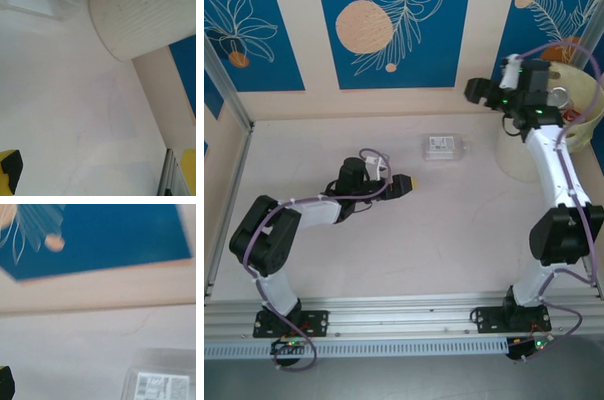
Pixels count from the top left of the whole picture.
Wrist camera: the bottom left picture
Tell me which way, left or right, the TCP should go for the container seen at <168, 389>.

right

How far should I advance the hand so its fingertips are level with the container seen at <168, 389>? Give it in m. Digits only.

0.191

